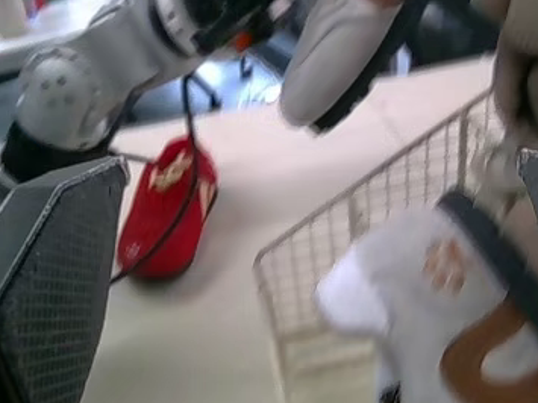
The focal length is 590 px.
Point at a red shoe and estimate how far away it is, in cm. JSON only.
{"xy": [158, 241], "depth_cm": 49.4}
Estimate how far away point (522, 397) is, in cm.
17.0
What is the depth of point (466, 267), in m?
0.183
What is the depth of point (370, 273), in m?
0.194
